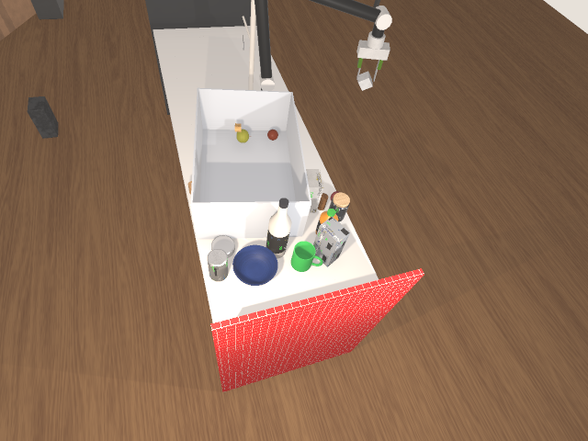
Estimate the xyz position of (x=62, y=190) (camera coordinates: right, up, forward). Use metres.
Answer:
(-1.344, 0.174, 2.120)

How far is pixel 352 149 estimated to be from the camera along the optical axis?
8.638 feet

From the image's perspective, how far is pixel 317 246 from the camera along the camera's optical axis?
133.4cm

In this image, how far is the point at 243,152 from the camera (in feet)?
5.354

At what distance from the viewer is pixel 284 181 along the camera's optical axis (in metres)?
1.568

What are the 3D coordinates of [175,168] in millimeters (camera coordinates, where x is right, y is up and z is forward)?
(-752, 331, 2322)

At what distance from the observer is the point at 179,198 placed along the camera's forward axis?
7.196 ft

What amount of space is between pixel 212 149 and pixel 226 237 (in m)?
0.486

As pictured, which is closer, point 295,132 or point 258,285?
point 258,285

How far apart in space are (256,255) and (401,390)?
102.2 centimetres

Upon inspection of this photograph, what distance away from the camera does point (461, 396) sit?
175.5cm

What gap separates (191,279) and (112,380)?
56.5cm

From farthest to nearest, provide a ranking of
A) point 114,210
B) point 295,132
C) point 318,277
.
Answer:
1. point 114,210
2. point 295,132
3. point 318,277

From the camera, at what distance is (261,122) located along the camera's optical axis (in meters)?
1.690

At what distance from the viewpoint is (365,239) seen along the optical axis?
7.222ft

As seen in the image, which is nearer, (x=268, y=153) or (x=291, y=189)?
(x=291, y=189)

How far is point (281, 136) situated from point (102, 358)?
130.3cm
